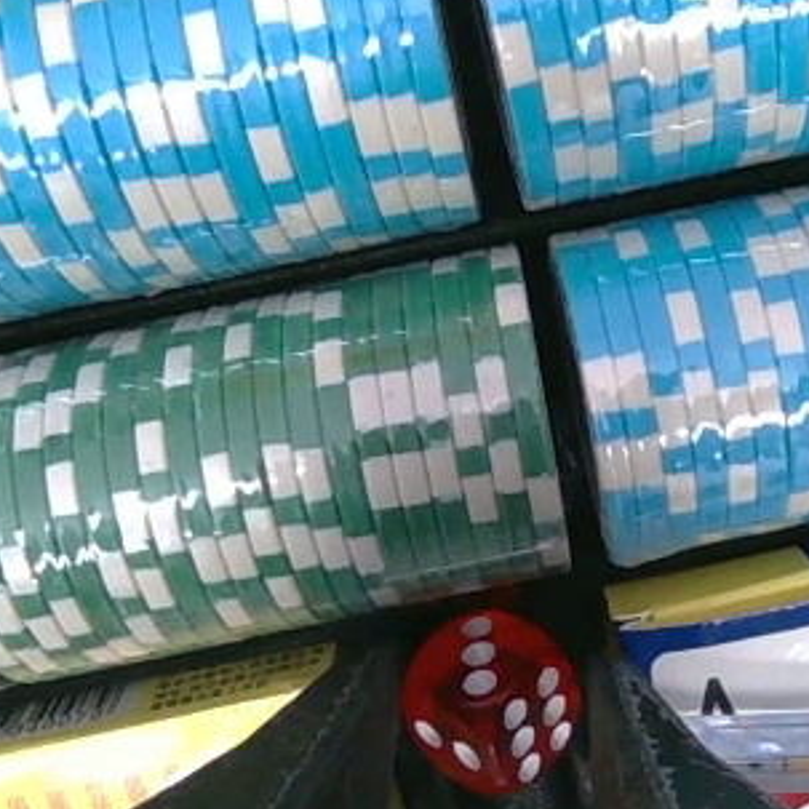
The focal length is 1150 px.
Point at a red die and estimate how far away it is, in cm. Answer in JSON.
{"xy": [489, 706], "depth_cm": 14.8}
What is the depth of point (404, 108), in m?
0.109
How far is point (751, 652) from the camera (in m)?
0.144
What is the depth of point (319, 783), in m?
0.097
